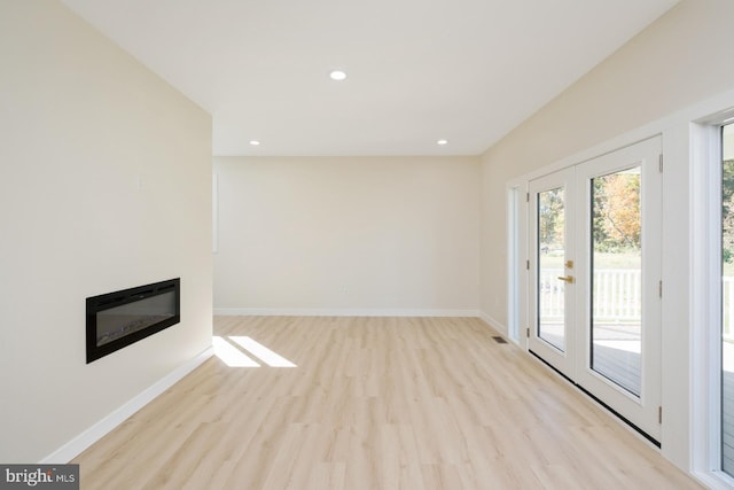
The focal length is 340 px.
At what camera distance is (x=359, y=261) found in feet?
19.3

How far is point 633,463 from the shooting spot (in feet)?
6.65

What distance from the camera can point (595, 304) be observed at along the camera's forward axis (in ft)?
9.14

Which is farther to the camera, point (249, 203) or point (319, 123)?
point (249, 203)

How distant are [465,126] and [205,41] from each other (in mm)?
2982

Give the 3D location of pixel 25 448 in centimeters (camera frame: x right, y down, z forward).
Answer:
(-179, 107, 179)

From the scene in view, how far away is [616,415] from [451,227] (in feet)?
12.1

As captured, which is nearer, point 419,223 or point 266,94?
point 266,94

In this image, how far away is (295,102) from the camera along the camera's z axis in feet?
11.4

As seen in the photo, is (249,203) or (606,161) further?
(249,203)

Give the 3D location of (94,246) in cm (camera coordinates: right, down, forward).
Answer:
(-181, 1, 226)

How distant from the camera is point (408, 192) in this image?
19.2ft

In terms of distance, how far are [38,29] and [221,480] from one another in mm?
2670

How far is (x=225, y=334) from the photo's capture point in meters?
4.75

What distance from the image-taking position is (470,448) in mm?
2172

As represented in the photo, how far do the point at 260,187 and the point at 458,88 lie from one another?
3.85 m

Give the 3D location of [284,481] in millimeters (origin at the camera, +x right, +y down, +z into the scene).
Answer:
(-451, 1300, 1869)

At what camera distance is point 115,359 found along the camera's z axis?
8.04 ft

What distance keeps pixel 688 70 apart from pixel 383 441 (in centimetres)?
285

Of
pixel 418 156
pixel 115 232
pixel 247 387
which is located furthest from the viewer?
pixel 418 156

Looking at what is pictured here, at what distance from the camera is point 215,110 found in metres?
3.72

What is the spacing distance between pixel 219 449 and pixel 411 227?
4.37m

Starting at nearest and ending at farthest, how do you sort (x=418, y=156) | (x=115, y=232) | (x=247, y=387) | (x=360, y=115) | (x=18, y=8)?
(x=18, y=8)
(x=115, y=232)
(x=247, y=387)
(x=360, y=115)
(x=418, y=156)
